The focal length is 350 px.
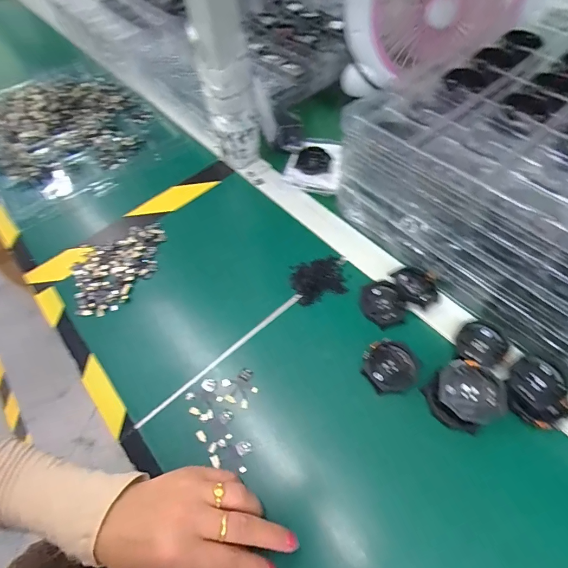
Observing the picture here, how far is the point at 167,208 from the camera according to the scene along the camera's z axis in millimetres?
482

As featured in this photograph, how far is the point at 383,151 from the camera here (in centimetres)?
35.3

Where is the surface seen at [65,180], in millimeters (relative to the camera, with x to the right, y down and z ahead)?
(-325, -154, 522)

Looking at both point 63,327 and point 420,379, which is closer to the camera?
point 420,379

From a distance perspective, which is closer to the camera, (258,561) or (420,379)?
(258,561)

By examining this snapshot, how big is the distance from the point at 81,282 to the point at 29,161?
0.868ft

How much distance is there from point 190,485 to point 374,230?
0.318 meters

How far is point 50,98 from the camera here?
63.3 centimetres

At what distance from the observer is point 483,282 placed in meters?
0.360

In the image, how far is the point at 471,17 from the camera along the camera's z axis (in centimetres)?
49.3

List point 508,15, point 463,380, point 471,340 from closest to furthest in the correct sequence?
point 463,380 < point 471,340 < point 508,15

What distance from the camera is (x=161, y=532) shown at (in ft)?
0.758

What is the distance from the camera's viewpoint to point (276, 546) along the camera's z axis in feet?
0.819

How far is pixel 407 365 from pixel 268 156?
1.165ft

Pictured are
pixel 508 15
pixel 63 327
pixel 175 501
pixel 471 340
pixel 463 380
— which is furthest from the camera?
pixel 508 15

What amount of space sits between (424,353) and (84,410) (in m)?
1.272

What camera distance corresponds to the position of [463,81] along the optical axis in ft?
1.318

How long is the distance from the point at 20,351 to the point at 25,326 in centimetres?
9.6

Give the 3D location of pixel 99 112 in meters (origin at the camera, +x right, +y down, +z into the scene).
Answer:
(-0.315, -0.293, 0.599)

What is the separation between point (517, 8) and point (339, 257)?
0.425m

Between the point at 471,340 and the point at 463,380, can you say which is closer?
the point at 463,380

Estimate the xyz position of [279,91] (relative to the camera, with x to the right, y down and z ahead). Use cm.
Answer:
(-0.7, -31.2, 56.8)

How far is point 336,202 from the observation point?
45.8 centimetres
